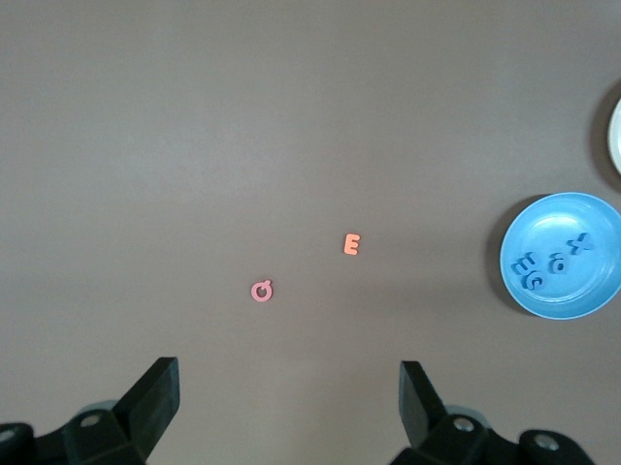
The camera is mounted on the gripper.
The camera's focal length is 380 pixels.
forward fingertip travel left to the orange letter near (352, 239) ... 0.43 meters
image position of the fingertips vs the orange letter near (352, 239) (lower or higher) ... lower
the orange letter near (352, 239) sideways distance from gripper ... 0.07 meters right
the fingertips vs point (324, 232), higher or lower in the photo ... lower
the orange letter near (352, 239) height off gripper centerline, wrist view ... 0.02 meters up
